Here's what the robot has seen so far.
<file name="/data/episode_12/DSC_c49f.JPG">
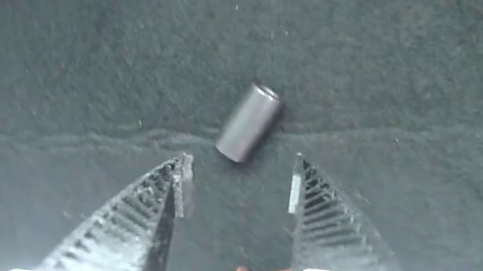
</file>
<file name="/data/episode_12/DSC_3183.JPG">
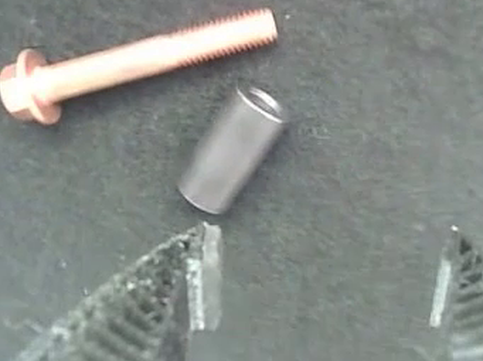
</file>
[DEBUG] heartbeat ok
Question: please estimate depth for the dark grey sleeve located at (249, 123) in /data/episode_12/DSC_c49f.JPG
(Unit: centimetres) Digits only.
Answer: 17.6

